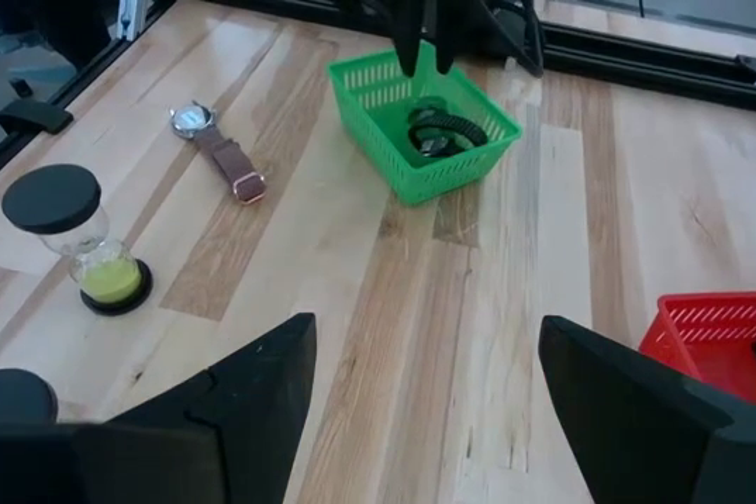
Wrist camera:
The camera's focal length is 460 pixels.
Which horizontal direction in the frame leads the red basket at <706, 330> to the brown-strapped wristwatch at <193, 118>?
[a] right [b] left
b
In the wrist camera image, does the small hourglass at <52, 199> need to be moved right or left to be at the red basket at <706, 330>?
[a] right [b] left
a
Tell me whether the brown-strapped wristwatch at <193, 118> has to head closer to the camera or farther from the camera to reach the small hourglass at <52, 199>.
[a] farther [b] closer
b
